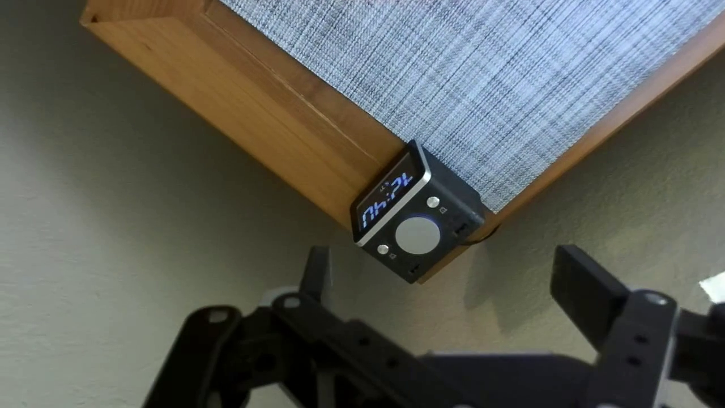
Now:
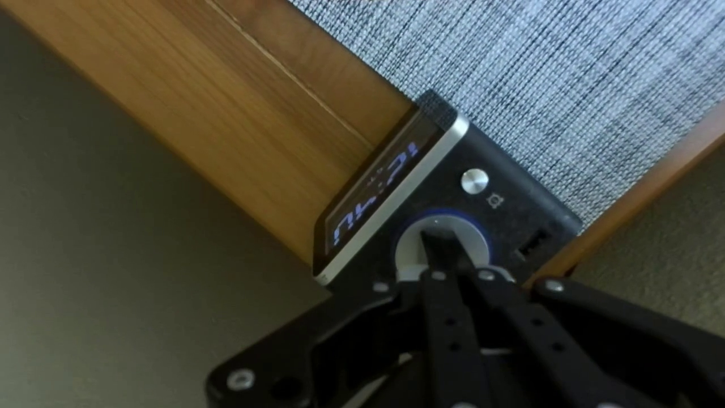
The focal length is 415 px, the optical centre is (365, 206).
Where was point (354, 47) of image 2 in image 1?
[371, 112]
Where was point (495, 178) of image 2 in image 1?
[443, 200]
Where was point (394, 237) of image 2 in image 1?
[395, 225]
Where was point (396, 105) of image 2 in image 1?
[395, 144]
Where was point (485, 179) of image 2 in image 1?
[437, 201]
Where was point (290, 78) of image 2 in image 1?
[334, 127]
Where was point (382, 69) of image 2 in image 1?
[387, 124]
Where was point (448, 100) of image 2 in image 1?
[425, 142]
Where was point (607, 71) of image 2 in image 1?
[511, 129]
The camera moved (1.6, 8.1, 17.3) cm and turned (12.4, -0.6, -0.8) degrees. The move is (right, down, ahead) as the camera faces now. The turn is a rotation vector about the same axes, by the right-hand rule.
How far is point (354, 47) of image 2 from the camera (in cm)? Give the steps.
In image 1: (371, 112)
Lens distortion: small
Without the rotation = (371, 112) rotated by (-12.4, 0.6, 0.8) degrees = (376, 203)
Shift in y = 203 - 47 = 156 px
Pixels from centre = 203 - 206 = -3 px
Depth = (focal length * move down - pixels from centre * move ahead) / shift = (415 * 8.1 - (-3) * 17.3) / 156 = (3361.5 - (-51.9)) / 156 = 3413.4 / 156 = 21.9 cm
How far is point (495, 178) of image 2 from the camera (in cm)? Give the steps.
In image 1: (443, 200)
Lens distortion: small
Without the rotation = (443, 200) rotated by (-12.4, 0.6, 0.8) degrees = (449, 292)
Shift in y = 292 - 178 = 114 px
Pixels from centre = 292 - 206 = 86 px
Depth = (focal length * move down - pixels from centre * move ahead) / shift = (415 * 8.1 - 86 * 17.3) / 114 = (3361.5 - 1487.8) / 114 = 1873.7 / 114 = 16.4 cm
